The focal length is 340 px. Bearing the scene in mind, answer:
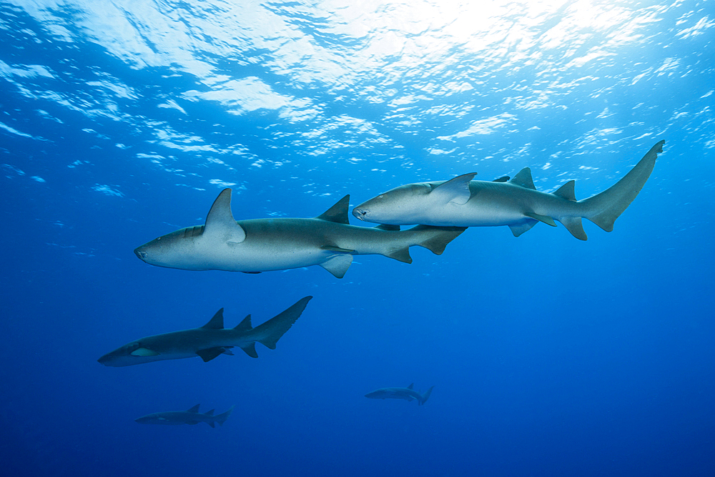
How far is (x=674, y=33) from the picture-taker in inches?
545

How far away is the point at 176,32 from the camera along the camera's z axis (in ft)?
39.1

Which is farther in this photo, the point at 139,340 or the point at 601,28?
the point at 601,28

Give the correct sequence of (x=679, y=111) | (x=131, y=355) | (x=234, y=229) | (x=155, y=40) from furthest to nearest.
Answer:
(x=679, y=111) → (x=155, y=40) → (x=131, y=355) → (x=234, y=229)

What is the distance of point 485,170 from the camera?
69.4ft

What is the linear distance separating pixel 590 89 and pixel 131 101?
20851mm

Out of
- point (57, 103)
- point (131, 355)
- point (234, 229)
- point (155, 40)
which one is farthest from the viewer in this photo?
point (57, 103)

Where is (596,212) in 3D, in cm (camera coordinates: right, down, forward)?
(256, -28, 362)

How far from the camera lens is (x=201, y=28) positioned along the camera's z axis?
1183cm

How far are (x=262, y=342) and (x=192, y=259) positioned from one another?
2.39 m

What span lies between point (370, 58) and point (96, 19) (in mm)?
9530

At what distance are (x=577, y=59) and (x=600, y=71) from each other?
1.77 meters

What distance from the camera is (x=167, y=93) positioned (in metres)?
14.2

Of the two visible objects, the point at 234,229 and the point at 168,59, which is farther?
the point at 168,59

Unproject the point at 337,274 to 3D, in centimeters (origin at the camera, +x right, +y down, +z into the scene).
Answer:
(-20, 38, 350)

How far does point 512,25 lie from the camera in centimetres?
1254

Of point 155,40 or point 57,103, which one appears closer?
point 155,40

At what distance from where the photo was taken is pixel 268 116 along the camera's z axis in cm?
1559

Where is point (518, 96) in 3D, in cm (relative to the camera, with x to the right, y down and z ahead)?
(758, -665, 1590)

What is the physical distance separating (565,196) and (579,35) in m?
13.7

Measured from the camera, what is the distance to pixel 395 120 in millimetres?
16422

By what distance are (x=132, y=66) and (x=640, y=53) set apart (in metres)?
21.0

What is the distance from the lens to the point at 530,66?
46.9 ft
